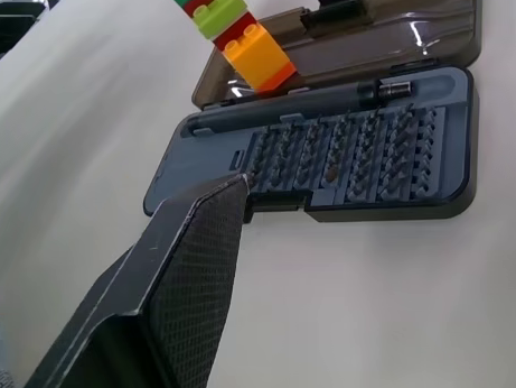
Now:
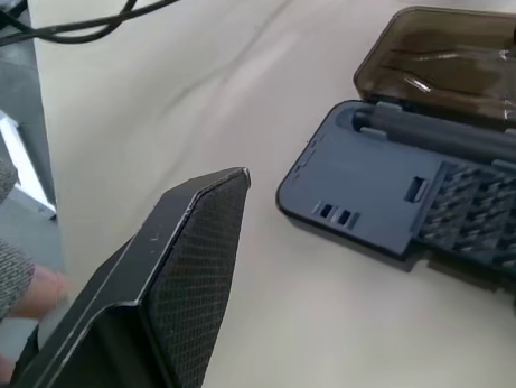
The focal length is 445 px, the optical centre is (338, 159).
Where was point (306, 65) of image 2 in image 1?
[164, 103]
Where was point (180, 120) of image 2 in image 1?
[76, 182]
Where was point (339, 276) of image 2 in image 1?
hidden
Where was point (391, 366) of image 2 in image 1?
[235, 292]
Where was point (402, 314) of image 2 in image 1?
[241, 253]
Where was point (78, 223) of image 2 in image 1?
[5, 293]
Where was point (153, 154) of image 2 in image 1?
[58, 216]
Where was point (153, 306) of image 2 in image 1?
on the gripper
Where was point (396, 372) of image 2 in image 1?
[239, 295]
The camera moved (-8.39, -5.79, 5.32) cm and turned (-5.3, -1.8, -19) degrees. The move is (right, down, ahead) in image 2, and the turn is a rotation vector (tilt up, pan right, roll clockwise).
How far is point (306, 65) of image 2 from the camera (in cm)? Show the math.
Same point in image 1: (164, 103)
Lens distortion: small
Corrected for the turn = (164, 103) rotated by (5.3, 1.8, 19) degrees = (211, 10)
Shift in x = 211 - 306 = -95 px
Pixels from centre = 211 - 338 = -127 px
Depth = (focal length * move right - pixels from centre * move ahead) / shift = (445 * (-8.39) - (-127) * 5.32) / (-95) = (-3733.55 - (-675.64)) / (-95) = -3057.91 / (-95) = 32.2 cm
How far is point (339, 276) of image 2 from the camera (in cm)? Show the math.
Same point in image 1: hidden, so can't triangulate
Estimated depth ~ 21.3 cm
